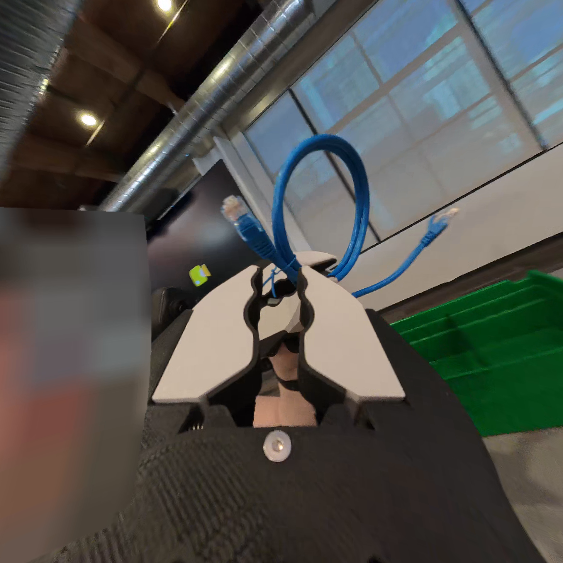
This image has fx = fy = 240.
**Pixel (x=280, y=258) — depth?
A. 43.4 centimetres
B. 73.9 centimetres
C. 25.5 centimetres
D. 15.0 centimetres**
D

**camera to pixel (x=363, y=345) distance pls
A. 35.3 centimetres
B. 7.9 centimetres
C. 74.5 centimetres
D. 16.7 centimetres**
B

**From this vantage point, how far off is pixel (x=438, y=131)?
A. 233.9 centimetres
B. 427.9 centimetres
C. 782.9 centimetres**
A

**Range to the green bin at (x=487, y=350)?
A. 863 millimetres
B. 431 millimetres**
B

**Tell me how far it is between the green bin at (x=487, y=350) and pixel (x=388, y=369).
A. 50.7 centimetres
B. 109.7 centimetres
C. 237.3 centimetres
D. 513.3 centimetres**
A

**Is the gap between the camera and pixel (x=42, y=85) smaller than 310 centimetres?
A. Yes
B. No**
A

